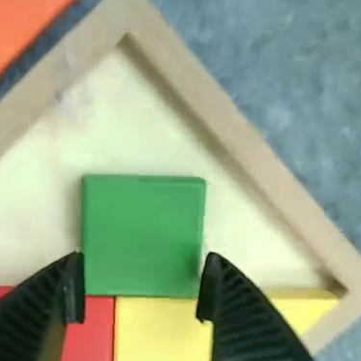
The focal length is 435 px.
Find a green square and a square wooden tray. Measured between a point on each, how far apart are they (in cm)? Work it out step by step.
Green square: pixel (142, 232), depth: about 12.6 cm
Square wooden tray: pixel (238, 137), depth: about 12.4 cm
Gap across the image: about 3.9 cm
Depth gap = 12.6 - 12.4 = 0.2 cm
Total distance = sqrt(gap across the image^2 + depth gap^2) = sqrt(3.9^2 + 0.2^2) = 3.9 cm
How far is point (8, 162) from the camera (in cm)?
12.6
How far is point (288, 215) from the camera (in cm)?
13.0
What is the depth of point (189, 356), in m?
0.14
